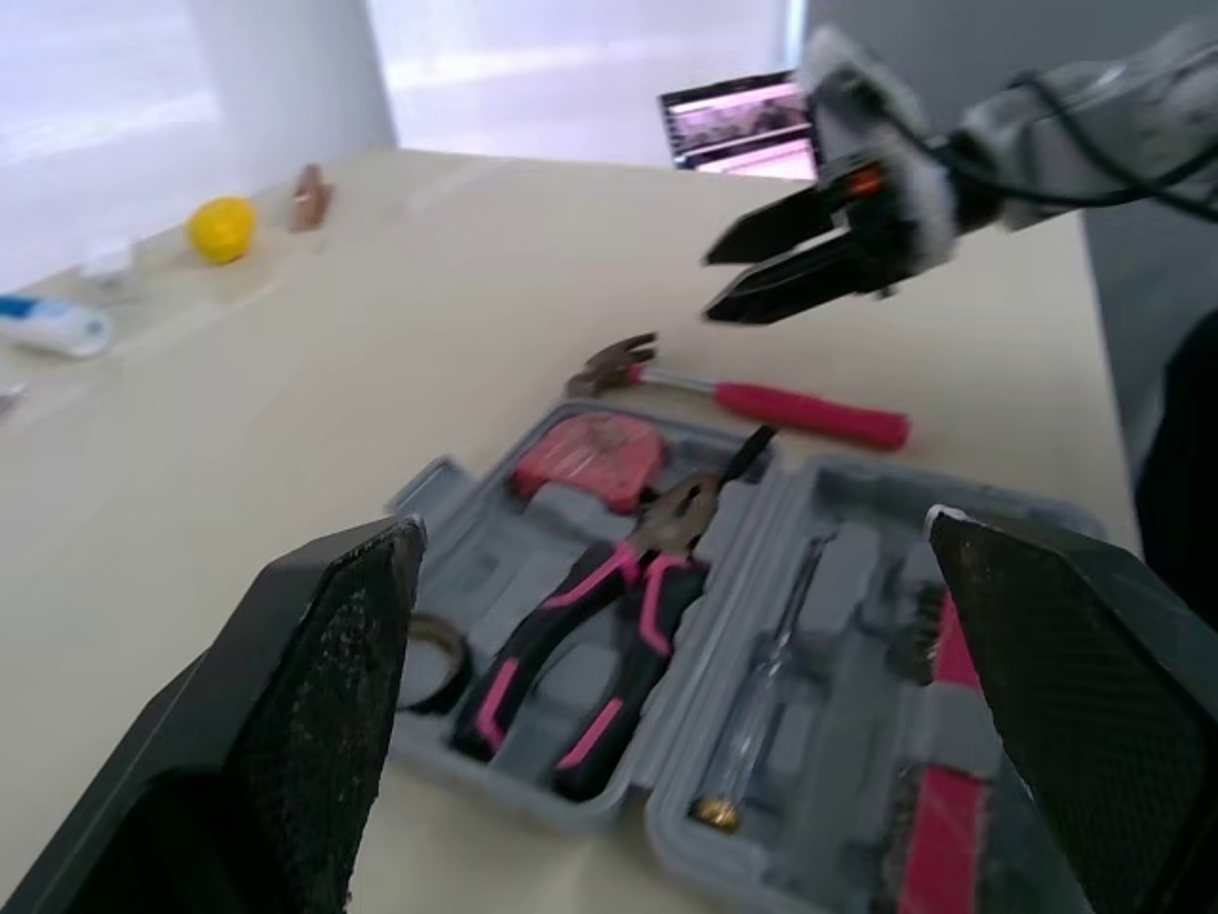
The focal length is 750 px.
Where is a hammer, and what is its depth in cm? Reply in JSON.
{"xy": [619, 366], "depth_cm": 42.4}
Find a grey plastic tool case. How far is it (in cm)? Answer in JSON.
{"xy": [857, 724], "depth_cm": 23.5}
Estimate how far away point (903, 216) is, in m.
0.32
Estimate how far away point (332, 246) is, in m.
0.64
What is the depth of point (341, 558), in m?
0.08
